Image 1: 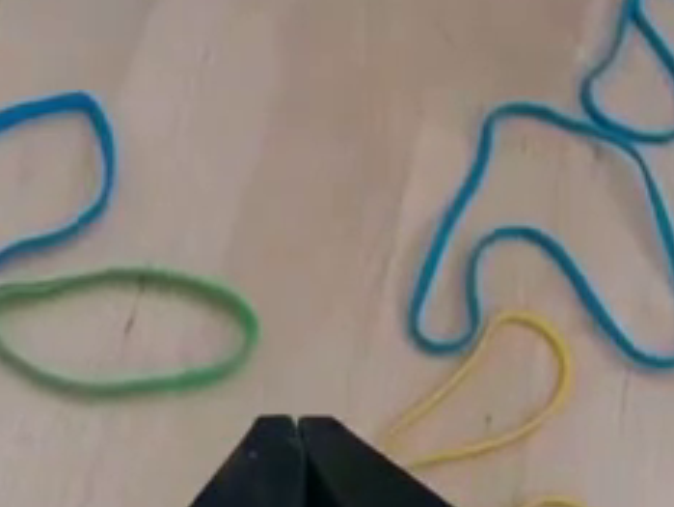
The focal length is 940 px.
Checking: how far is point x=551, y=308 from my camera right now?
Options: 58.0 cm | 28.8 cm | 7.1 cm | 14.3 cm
28.8 cm
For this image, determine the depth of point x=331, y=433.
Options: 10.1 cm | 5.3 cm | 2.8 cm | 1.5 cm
10.1 cm
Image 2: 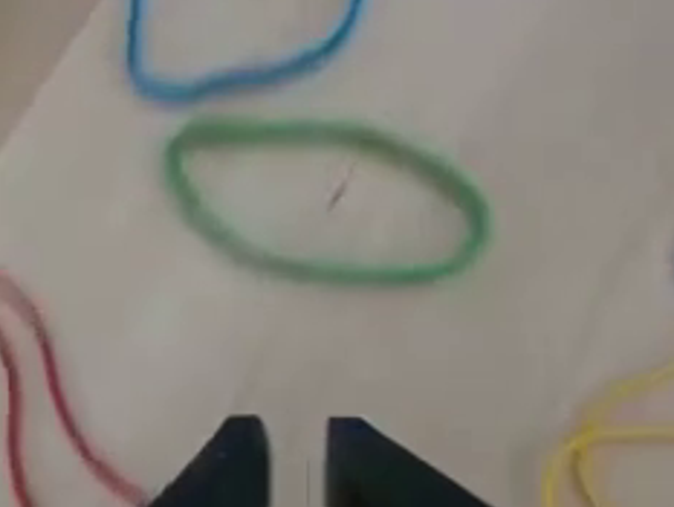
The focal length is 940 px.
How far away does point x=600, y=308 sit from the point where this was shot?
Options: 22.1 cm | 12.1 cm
22.1 cm
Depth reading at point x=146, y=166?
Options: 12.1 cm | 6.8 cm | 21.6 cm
21.6 cm
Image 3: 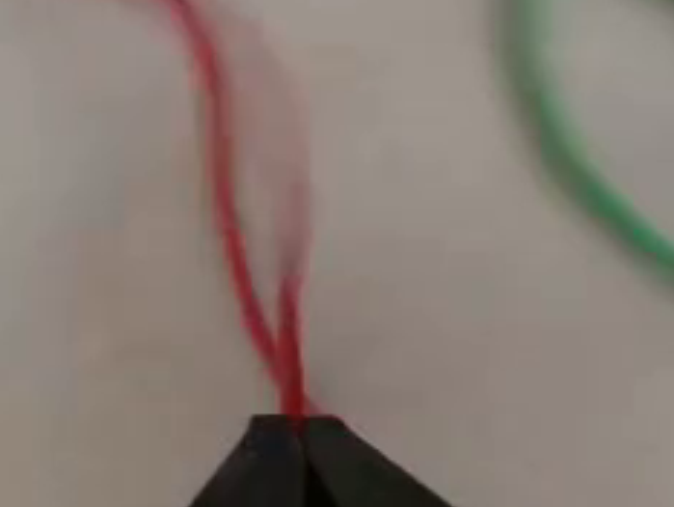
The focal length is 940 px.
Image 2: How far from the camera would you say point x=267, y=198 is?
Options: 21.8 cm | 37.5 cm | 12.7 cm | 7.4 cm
21.8 cm
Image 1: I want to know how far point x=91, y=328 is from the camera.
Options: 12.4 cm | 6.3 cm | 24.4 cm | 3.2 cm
24.4 cm
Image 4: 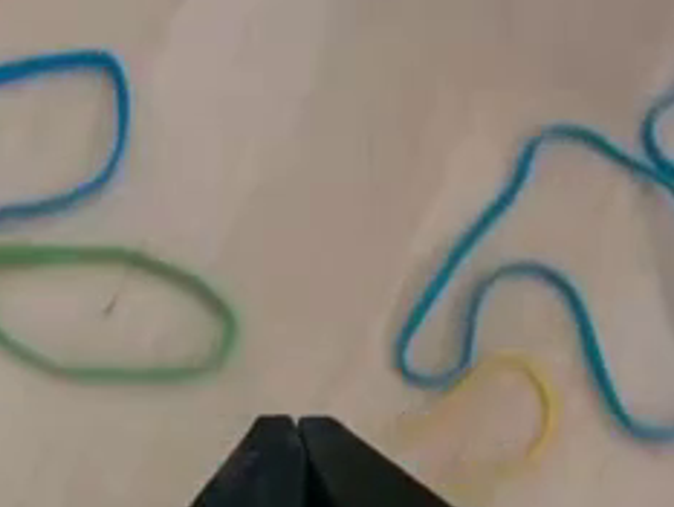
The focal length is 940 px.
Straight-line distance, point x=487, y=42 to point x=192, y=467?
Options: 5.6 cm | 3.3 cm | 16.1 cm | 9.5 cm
16.1 cm
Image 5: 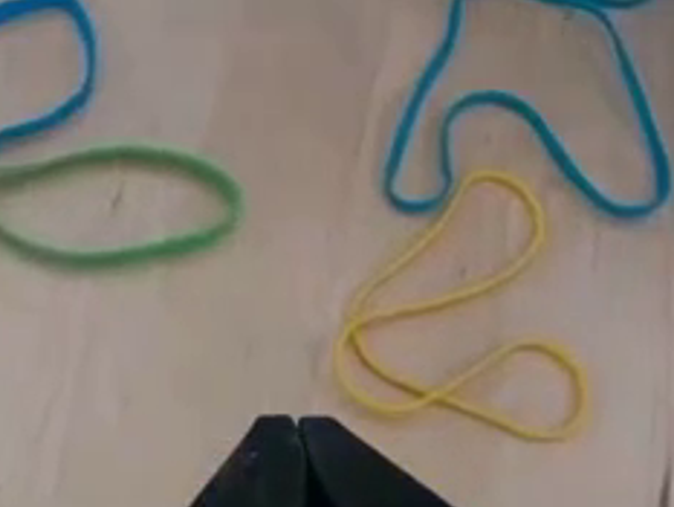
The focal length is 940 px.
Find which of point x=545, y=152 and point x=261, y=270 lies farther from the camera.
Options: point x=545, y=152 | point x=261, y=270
point x=545, y=152
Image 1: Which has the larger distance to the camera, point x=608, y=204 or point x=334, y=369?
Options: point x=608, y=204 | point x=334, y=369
point x=608, y=204
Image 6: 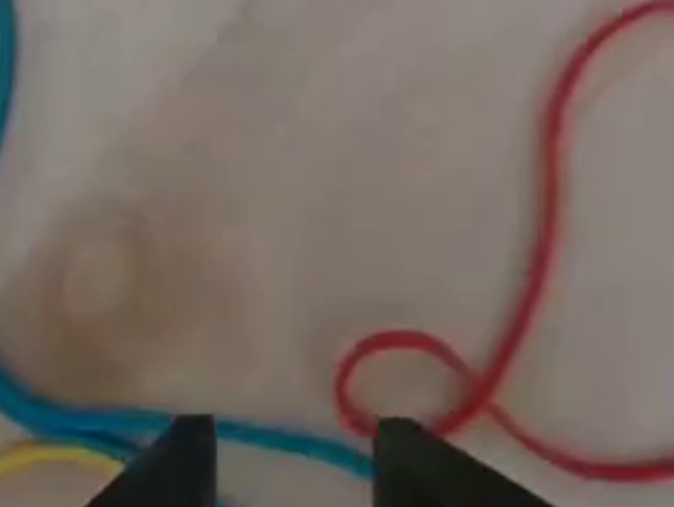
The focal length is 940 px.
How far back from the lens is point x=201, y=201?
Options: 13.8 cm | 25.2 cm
13.8 cm
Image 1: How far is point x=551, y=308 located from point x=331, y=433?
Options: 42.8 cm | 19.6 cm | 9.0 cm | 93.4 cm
19.6 cm
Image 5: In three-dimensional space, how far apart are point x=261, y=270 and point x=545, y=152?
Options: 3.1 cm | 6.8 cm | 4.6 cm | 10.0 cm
10.0 cm
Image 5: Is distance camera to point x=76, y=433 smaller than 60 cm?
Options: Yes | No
Yes
